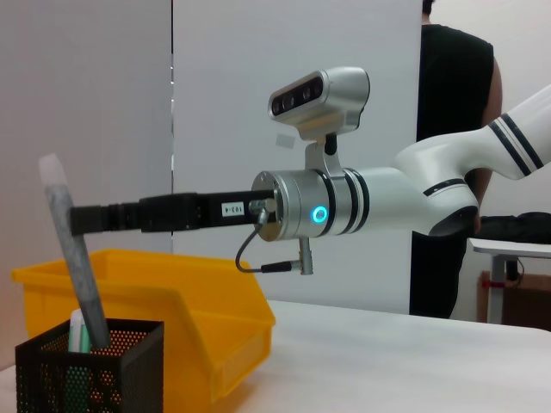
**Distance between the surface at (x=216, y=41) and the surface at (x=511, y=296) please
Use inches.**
77.7 inches

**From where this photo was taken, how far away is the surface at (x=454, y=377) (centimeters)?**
57.7 centimeters

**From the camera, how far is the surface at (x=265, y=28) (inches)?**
32.9 inches

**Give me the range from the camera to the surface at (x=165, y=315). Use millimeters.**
446 millimeters

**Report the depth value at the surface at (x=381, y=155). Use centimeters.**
81.2 centimeters

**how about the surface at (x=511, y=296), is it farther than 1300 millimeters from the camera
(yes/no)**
yes

